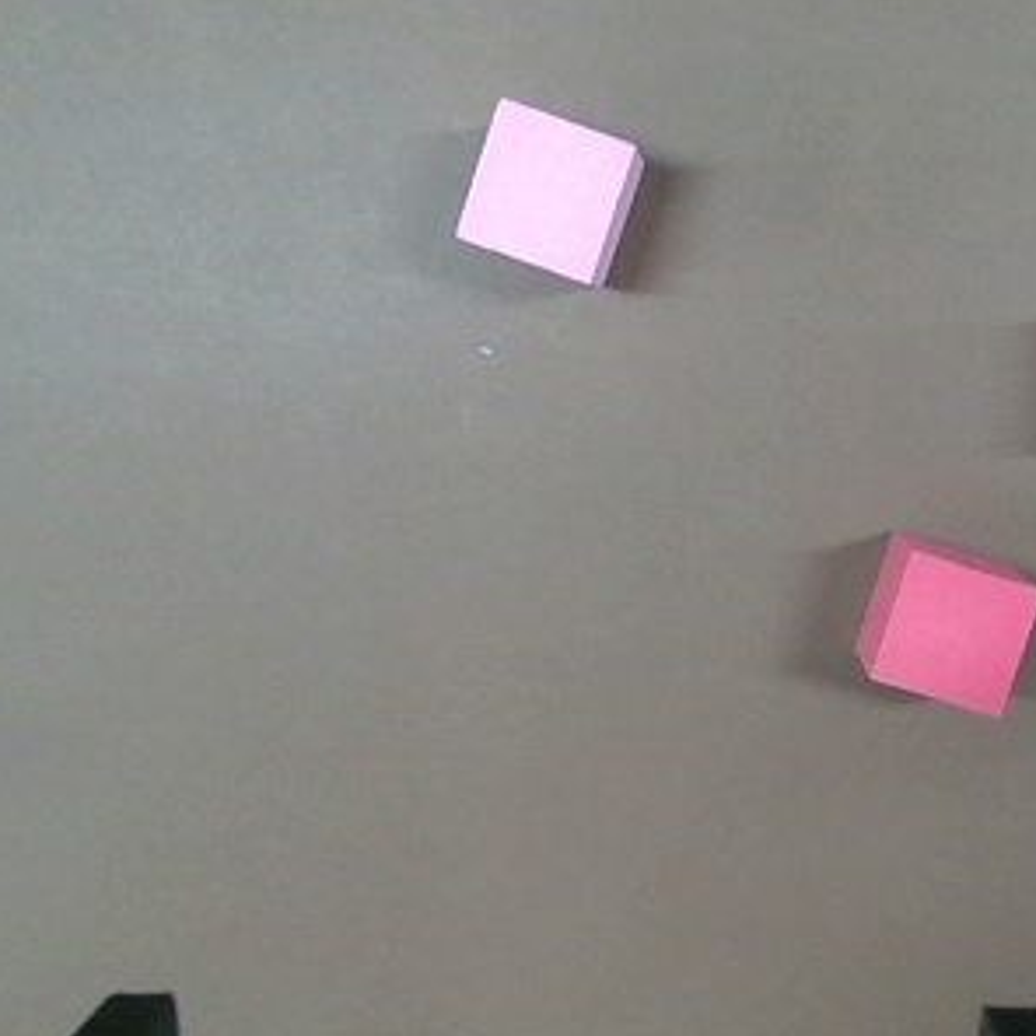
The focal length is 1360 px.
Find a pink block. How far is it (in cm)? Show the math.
Position in the image: (558, 180)
Opposite edges: (476, 168), (626, 218)
Span in pixels = √((626 - 476)² + (218 - 168)²) = 158 px
Actual span ≈ 6.4 cm
Depth = focal length · actual span / span in pixels = 1360 · 6.4 / 158 = 55.1 cm
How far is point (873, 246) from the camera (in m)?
0.619
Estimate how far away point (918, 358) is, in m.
0.626
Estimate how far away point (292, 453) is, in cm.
64.5
